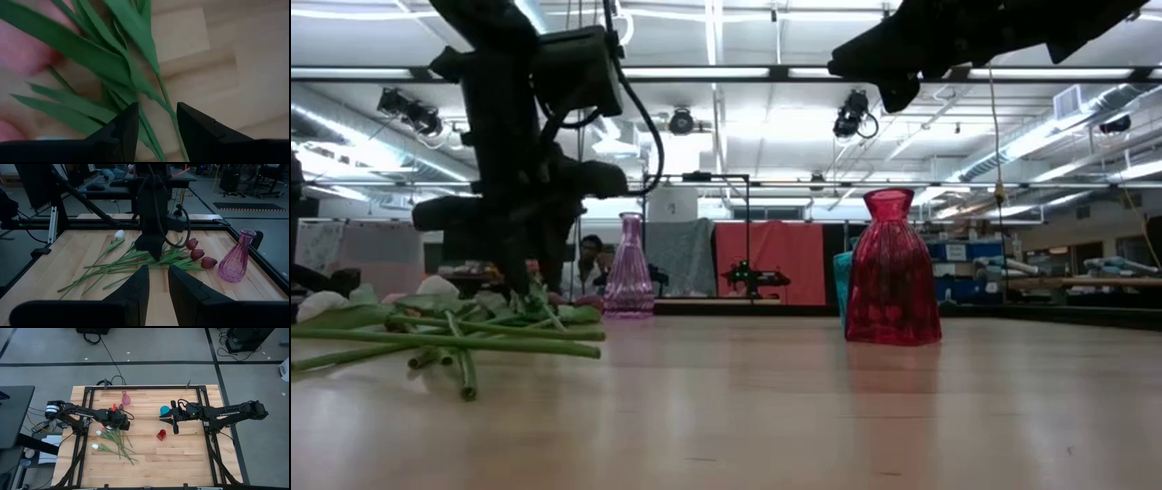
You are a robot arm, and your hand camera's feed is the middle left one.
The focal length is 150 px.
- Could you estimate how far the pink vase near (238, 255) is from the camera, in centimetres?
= 38.0
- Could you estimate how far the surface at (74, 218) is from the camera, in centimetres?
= 68.5
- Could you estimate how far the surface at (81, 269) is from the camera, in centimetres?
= 44.3
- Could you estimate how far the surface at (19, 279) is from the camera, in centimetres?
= 40.6
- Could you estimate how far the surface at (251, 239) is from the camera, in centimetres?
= 35.0
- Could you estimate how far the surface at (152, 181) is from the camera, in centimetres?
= 26.2
